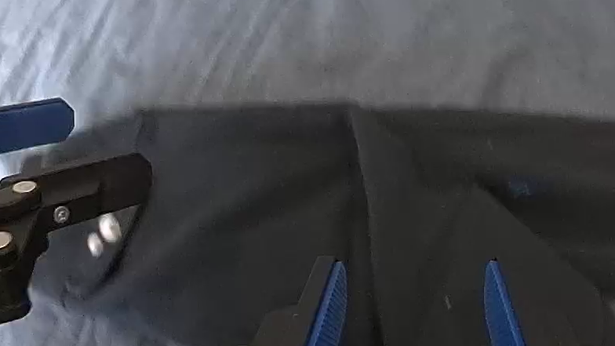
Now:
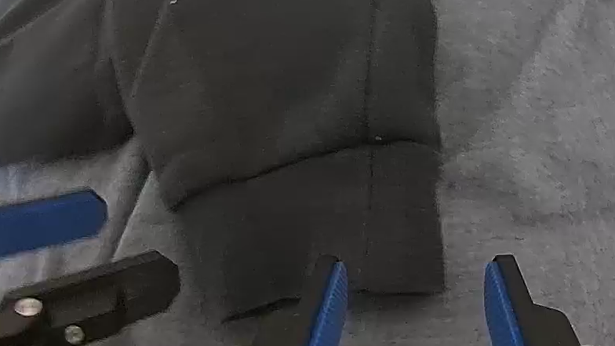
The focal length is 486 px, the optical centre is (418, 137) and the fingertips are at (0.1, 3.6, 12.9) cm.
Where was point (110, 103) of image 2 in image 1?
[363, 340]
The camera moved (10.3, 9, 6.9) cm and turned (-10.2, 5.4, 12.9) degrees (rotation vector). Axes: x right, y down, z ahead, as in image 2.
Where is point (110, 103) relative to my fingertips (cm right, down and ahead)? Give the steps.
In image 1: (363, 340)
Lens distortion: too large to triangulate
Depth ≈ 18.8 cm
Right of the camera ≈ -14.0 cm
Down from the camera ≈ -1.6 cm
From the fingertips = (right, down, depth) - fingertips = (-14.0, -1.6, 18.8) - (0.1, 3.6, 12.9) = (-14.1, -5.2, 5.9) cm
Between the fingers? no
